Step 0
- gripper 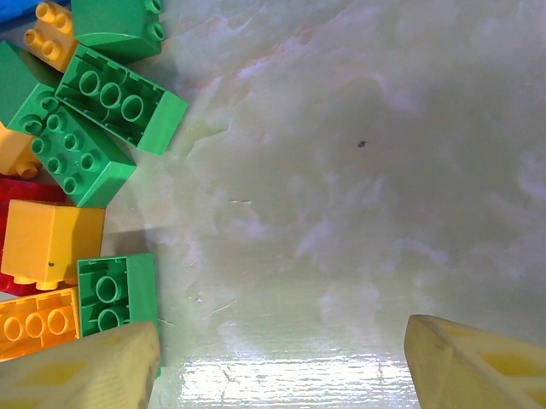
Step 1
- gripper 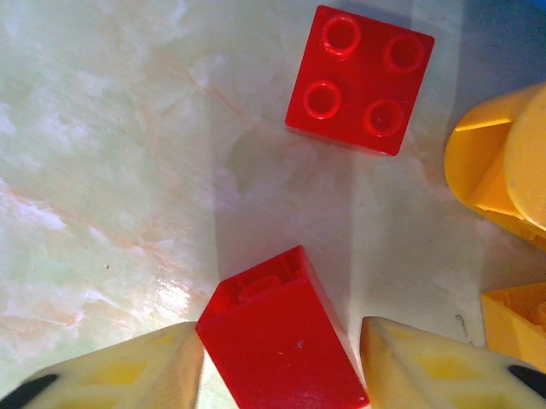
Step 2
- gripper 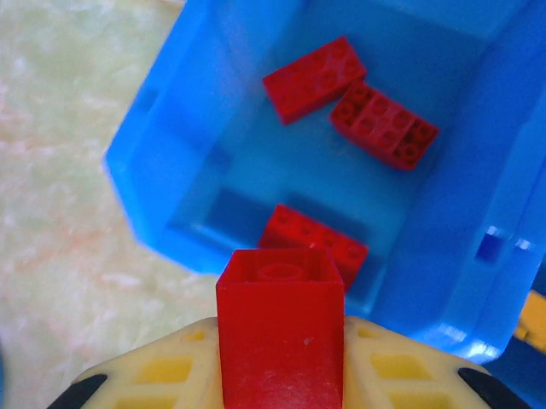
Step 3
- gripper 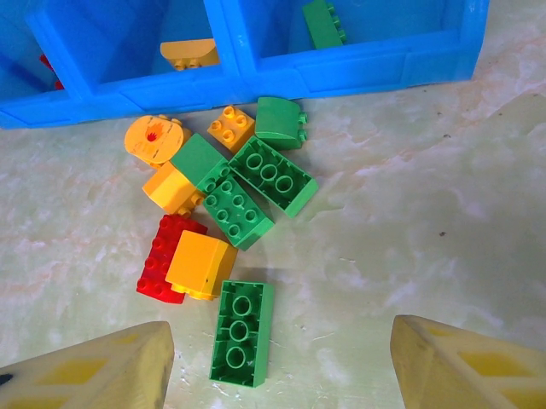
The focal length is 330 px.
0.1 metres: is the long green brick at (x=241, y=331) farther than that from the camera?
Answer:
yes
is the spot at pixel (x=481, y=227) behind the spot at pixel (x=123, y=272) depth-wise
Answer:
no
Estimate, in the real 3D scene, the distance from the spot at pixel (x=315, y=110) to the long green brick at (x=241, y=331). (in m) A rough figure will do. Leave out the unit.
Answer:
0.18
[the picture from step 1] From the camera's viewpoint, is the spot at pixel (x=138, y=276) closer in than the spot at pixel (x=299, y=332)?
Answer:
no
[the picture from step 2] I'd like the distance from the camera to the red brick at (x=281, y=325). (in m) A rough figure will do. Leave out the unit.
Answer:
0.08
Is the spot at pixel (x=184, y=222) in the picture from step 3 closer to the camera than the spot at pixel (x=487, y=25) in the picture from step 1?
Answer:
no
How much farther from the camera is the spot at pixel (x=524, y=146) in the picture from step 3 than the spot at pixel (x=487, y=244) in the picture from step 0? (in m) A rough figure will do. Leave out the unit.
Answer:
0.08
